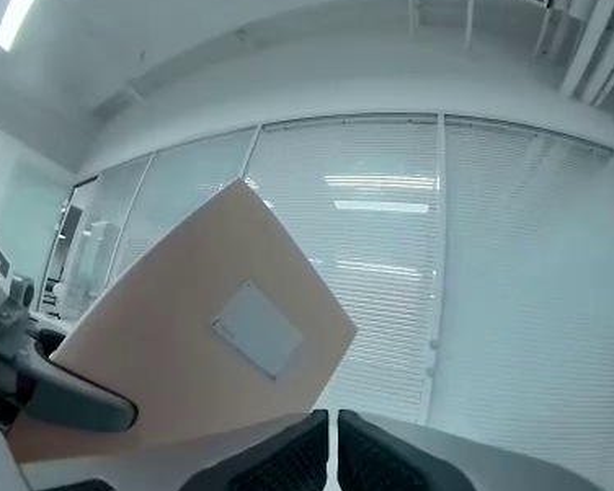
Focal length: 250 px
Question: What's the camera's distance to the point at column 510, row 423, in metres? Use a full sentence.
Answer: The distance from the camera to the point at column 510, row 423 is 0.57 metres.

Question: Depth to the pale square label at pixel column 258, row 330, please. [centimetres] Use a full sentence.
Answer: Looking through the camera, the pale square label at pixel column 258, row 330 is about 22 centimetres away.

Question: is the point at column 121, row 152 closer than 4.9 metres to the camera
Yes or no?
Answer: yes

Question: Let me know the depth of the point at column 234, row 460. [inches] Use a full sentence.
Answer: Looking through the camera, the point at column 234, row 460 is about 2 inches away.

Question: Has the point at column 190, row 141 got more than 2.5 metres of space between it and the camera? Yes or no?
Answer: no

